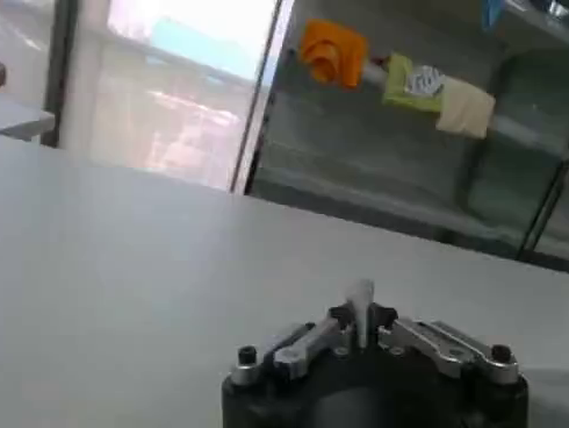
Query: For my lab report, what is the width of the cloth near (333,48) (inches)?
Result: Edge to edge, the cloth near (333,48) spans 6.9 in.
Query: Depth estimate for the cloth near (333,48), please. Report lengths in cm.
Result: From where the picture was taken, the cloth near (333,48) is about 101.9 cm away.
